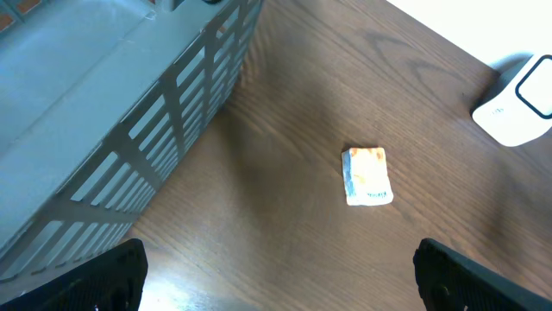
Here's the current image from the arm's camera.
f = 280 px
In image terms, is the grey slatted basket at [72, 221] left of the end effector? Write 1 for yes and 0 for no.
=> 1
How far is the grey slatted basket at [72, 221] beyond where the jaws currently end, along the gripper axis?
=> 4.1 cm
